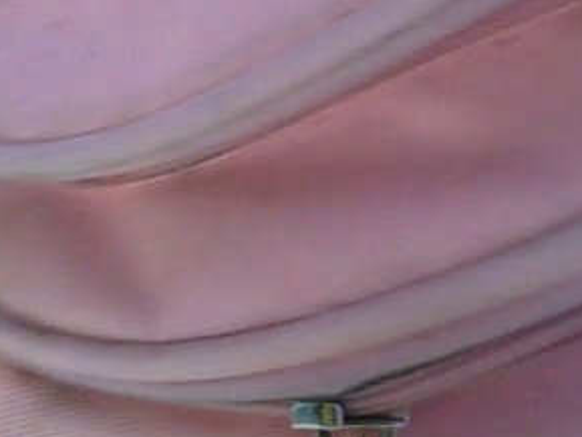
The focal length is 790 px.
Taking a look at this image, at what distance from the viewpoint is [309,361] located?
0.099 metres

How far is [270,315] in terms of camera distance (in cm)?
10.0

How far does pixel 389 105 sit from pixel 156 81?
29mm

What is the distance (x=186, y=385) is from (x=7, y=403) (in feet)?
0.109

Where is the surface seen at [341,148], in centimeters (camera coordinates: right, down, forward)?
(0.6, -0.9, 9.8)

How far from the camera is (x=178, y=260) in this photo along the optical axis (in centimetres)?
10.4

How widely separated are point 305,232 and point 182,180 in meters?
0.018

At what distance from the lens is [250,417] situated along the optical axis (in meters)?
0.111

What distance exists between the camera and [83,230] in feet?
0.362

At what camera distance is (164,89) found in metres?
0.099

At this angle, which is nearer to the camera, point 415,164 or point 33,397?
point 415,164

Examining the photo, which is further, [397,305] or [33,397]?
[33,397]

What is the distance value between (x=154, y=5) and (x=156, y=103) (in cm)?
1.3

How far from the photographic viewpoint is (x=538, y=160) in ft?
0.304

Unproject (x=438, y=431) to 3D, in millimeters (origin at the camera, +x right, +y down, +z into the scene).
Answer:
(21, 30, 110)

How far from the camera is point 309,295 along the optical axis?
0.098m

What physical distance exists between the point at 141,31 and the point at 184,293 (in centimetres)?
3.4

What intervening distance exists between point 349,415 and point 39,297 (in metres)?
0.047

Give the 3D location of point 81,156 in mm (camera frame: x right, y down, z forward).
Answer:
(-27, -8, 102)

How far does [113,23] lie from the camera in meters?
0.102
